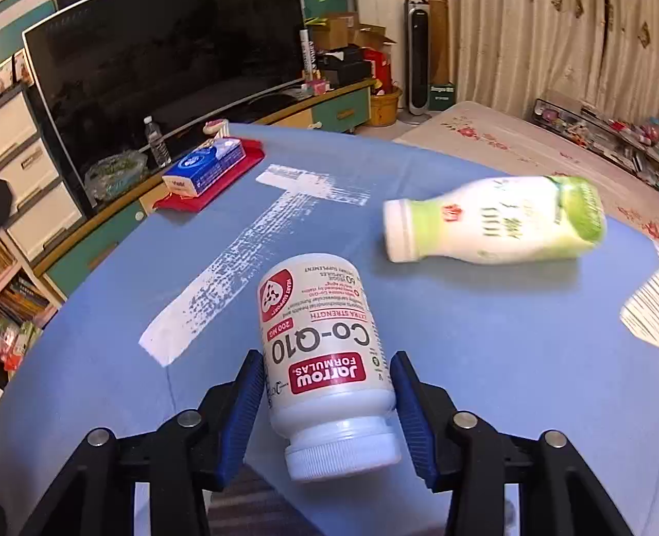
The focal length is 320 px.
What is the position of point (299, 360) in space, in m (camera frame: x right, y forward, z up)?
(-0.010, 0.099, -0.030)

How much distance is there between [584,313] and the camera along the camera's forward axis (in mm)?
158

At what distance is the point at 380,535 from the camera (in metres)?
0.100

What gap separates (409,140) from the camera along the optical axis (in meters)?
1.474

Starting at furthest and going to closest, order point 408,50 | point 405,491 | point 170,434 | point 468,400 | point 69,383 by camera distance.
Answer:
point 408,50, point 69,383, point 468,400, point 405,491, point 170,434

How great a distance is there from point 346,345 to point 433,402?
1.32 inches

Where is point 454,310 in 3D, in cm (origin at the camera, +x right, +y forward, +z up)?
(7.4, 17.5, -2.4)

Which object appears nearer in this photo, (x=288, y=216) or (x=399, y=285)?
(x=399, y=285)

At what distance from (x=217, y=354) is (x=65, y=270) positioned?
1.238 meters

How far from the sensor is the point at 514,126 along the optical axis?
164.4cm

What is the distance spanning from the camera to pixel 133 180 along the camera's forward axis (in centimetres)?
105.6

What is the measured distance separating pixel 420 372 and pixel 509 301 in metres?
0.077

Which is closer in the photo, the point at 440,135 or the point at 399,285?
the point at 399,285

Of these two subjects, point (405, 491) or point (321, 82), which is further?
point (321, 82)

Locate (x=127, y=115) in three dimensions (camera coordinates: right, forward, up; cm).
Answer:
(-89.5, 108.0, 69.3)

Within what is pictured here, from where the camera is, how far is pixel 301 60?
5.279 feet

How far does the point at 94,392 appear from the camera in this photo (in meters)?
0.154

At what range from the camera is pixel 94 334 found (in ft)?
0.610

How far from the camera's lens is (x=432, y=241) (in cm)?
18.5

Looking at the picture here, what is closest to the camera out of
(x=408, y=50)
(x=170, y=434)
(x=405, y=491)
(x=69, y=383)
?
(x=170, y=434)

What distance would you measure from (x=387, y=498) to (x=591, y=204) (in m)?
0.202

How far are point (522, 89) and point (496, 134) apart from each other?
82.4 cm

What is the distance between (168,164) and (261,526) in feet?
4.414
